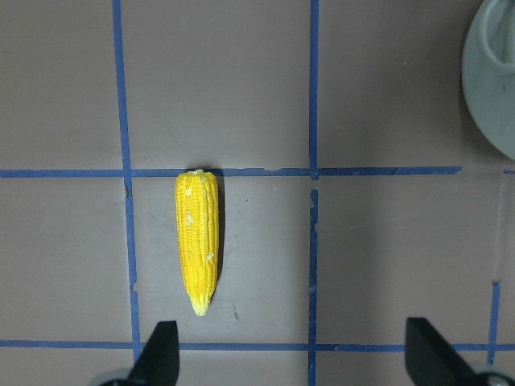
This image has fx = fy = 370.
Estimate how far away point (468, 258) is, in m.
0.481
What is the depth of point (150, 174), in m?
0.479
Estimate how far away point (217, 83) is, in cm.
46.0
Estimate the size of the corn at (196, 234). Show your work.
True span ≈ 18.9 cm
Edges: (195, 170), (199, 315)
Apparent span = √((199 − 195)² + (315 − 170)²) = 145 px
